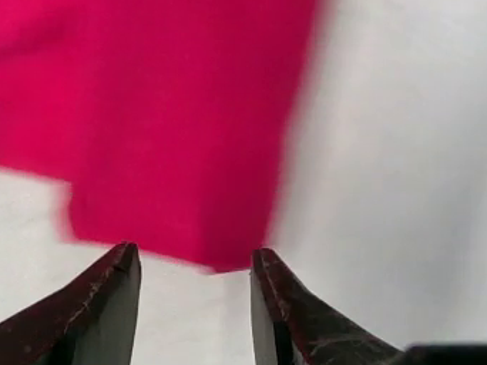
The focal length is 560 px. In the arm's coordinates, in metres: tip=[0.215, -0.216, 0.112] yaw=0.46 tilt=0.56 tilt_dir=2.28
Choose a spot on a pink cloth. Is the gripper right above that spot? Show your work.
Pink cloth: at (88, 20)
Spot straight below the gripper: (227, 182)
Gap right in the image ≈ -0.045 m
Gap up in the image ≈ 0.058 m
Image right, in the arm's axes = (cos(yaw), sin(yaw)) = (cos(0.46), sin(0.46)) = (0.896, 0.444)
Image up, in the arm's axes = (-sin(yaw), cos(yaw)) = (-0.444, 0.896)
Move = gap right × image right + gap up × image up = -0.045 × (0.896, 0.444) + 0.058 × (-0.444, 0.896) = (-0.066, 0.032) m
Goal = tip + move = (0.215, -0.216) + (-0.066, 0.032) = (0.149, -0.184) m
Length of the move = √((-0.066)² + 0.032²) = 0.073 m
Lined up (within 0.02 m)? 0.073 ≥ 0.02, so no
